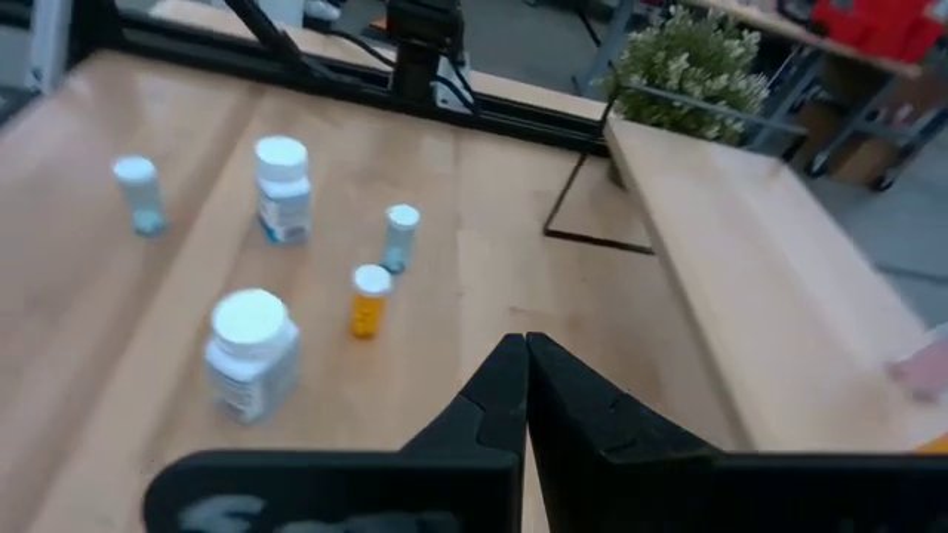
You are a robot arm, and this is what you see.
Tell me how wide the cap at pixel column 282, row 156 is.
3.8 centimetres
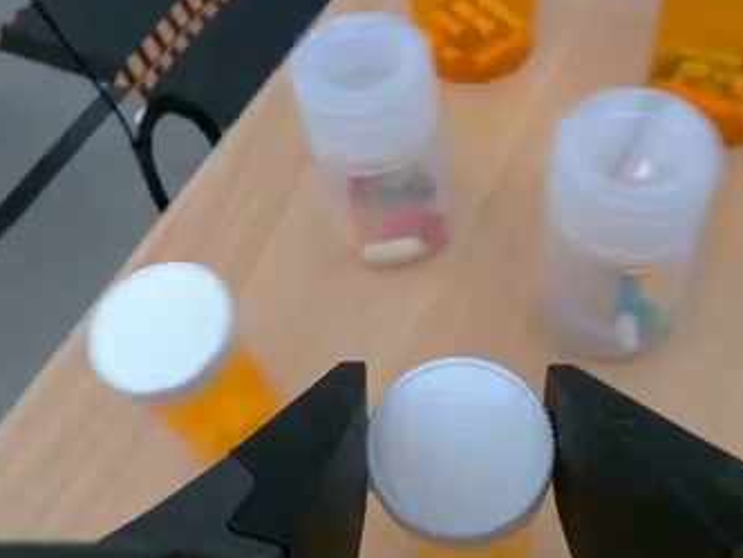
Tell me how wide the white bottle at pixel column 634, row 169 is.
3.0 centimetres
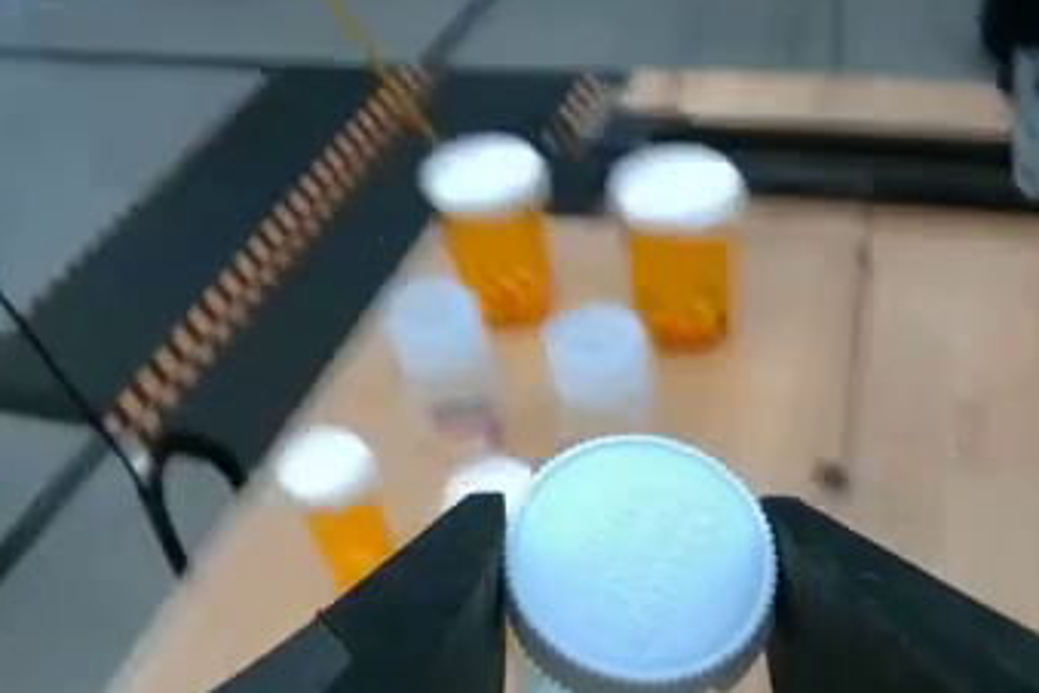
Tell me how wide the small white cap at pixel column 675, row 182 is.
4.8 centimetres
